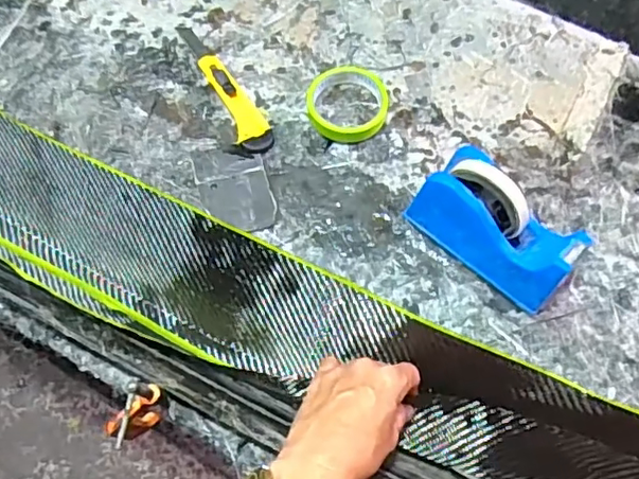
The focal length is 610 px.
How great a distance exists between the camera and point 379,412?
418mm

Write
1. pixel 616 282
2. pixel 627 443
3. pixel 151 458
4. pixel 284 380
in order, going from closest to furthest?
1. pixel 627 443
2. pixel 284 380
3. pixel 616 282
4. pixel 151 458

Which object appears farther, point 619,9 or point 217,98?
point 619,9

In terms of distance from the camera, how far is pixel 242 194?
2.121 feet

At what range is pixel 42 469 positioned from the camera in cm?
124.7

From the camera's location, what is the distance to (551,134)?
69.1 centimetres

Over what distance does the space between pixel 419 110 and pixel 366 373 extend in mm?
368

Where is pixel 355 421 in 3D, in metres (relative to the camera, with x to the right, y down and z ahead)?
(0.024, 0.122, 0.410)

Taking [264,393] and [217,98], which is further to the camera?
[217,98]

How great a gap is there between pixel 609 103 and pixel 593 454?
16.51 inches

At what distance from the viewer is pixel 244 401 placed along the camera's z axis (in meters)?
0.505

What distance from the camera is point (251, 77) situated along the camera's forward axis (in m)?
0.722

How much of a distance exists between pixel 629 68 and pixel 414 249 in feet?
1.163

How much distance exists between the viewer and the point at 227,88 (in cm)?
69.9

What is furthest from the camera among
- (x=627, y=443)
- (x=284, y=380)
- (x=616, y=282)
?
(x=616, y=282)

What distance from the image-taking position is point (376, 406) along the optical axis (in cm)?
41.8

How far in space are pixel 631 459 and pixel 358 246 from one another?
0.300m

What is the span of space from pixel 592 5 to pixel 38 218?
1.283 metres

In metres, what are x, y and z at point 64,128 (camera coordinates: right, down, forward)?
(-0.286, -0.124, 0.674)

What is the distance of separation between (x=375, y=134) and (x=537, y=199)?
0.188 m

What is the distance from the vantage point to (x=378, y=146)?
0.681m

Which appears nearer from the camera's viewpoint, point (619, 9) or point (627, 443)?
point (627, 443)

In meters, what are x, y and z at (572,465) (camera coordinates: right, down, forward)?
(0.192, 0.172, 0.469)
